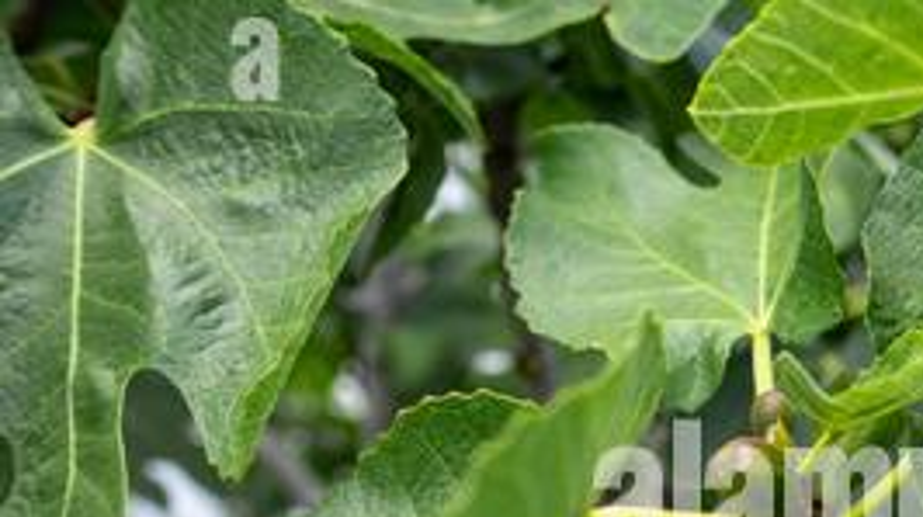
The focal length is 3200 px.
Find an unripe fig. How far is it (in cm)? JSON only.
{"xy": [747, 473], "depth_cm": 76.1}
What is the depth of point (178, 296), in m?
0.842
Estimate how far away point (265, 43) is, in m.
0.843
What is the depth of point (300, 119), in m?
0.837
